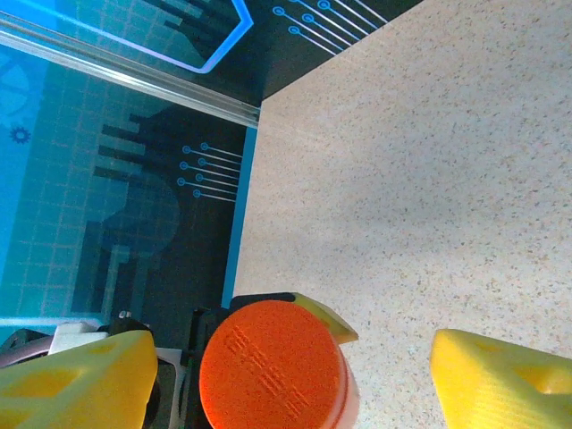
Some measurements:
Does the direction the gripper faces take it within 0.96 inches of the lid at 259,359?
Yes.

camera to the lid at 259,359 distance pls
Round it.
I'd estimate 4 inches.

